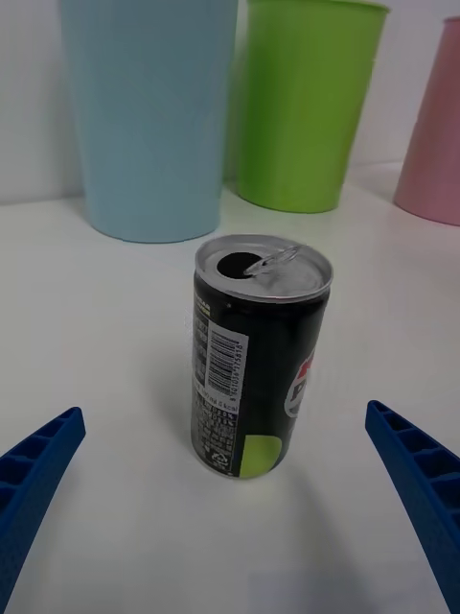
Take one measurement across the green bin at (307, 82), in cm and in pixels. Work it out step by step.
Real size ≈ 14.4 cm
Opposite edges: (243, 101), (361, 109)
Size in pixels = √((361 − 243)² + (109 − 101)²) = 118 px
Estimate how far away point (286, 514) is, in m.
0.165
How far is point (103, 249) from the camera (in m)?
0.373
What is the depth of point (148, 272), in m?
0.340
